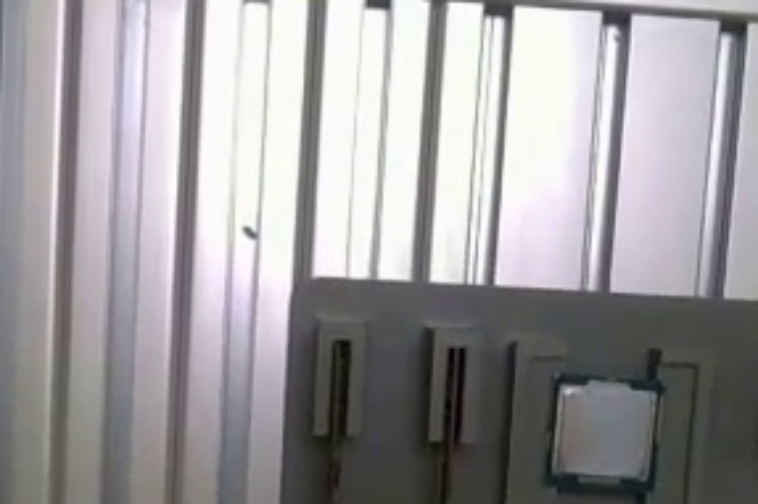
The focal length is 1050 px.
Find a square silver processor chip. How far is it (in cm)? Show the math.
Pixel: (603, 415)
Edge pixels: (600, 486), (609, 381)
Span in the image = √((609 − 600)² + (486 − 381)²) = 105 px
Actual span ≈ 3.5 cm
Distance = focal length × actual span ÷ span in the image = 1050 × 3.5 ÷ 105 = 35.0 cm
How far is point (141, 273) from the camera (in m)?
0.350
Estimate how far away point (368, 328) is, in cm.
33.7
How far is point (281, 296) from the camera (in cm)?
35.1
